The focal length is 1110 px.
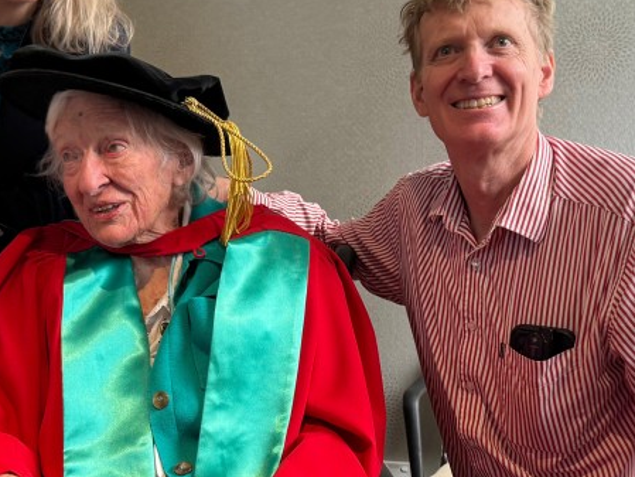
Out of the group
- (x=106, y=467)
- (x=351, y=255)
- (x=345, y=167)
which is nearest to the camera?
(x=106, y=467)

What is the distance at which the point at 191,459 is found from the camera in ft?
5.92

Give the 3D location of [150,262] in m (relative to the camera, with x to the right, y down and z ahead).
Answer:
(-0.30, 0.04, 1.95)

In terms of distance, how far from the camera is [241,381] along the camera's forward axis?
71.0 inches

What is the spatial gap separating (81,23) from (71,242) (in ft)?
1.44

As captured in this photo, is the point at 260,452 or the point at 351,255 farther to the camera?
the point at 351,255

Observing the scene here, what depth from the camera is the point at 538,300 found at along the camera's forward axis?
1857 millimetres

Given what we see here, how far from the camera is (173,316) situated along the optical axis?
6.18 feet

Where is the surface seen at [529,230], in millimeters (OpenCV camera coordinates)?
(350, -13, 1855)

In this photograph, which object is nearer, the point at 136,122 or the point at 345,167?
the point at 136,122

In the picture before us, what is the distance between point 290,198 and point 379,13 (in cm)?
133

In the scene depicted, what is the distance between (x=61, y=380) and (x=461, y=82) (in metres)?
0.82

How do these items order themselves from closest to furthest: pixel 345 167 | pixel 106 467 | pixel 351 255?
pixel 106 467, pixel 351 255, pixel 345 167

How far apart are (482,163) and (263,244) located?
40cm

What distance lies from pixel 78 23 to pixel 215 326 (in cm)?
69

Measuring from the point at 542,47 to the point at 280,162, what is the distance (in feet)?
5.76

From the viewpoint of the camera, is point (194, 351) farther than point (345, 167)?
No

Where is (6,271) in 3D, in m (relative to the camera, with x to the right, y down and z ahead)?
(-0.56, 0.06, 1.96)

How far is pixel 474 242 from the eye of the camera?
192cm

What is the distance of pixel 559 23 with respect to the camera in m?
3.42

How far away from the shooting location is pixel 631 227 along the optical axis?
1805 millimetres

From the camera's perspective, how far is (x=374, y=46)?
3.49m

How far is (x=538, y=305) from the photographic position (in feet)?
6.09
